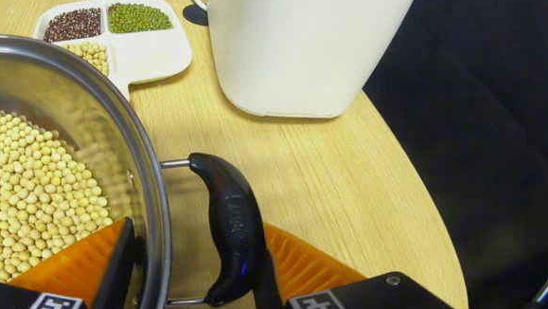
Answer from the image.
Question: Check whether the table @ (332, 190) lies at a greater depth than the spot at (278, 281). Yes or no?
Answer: yes

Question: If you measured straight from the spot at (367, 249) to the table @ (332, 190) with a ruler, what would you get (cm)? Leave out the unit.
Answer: 5.8

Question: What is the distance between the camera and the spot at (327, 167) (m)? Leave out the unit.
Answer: 0.232

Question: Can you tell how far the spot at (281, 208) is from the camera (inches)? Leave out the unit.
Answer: 7.9

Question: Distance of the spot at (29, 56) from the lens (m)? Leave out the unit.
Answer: 0.117

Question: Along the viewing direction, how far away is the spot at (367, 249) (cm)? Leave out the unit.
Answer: 20.2

